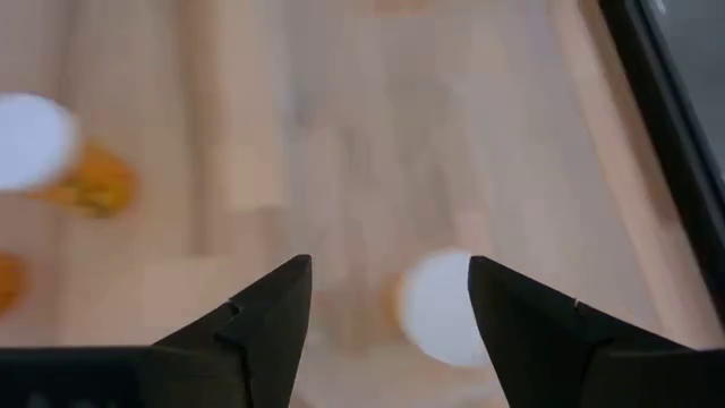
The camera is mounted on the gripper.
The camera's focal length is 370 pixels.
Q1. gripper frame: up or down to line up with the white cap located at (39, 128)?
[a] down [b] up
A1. [b] up

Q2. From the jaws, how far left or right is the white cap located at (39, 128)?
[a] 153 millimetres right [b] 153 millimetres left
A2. [b] 153 millimetres left

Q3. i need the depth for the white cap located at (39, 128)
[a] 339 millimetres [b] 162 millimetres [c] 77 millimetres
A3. [b] 162 millimetres

